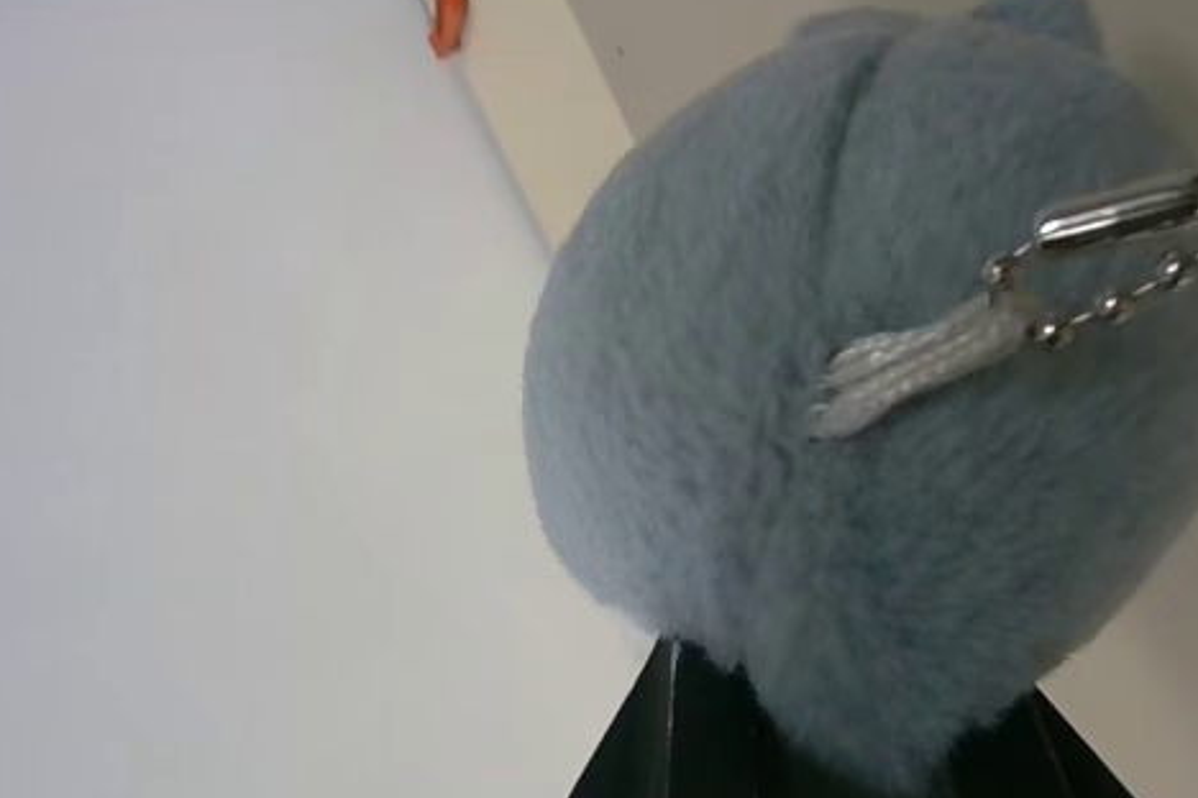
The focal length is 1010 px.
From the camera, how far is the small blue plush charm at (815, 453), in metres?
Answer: Seen from the camera, the small blue plush charm at (815, 453) lies at a depth of 0.067m.
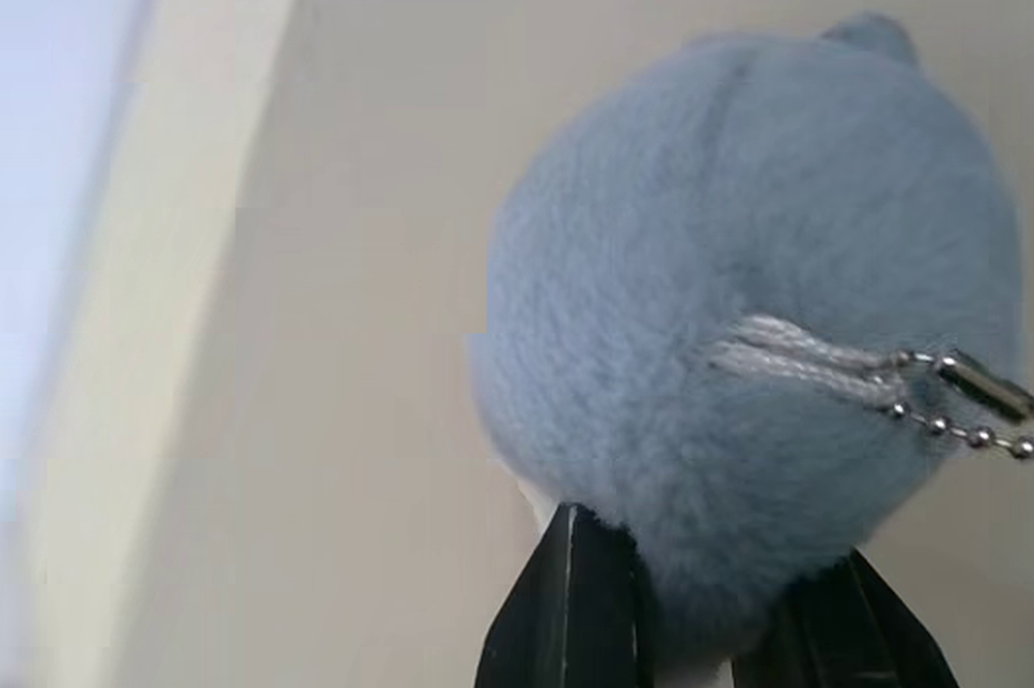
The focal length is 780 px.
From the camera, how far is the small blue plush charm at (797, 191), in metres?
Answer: Seen from the camera, the small blue plush charm at (797, 191) lies at a depth of 0.071m.
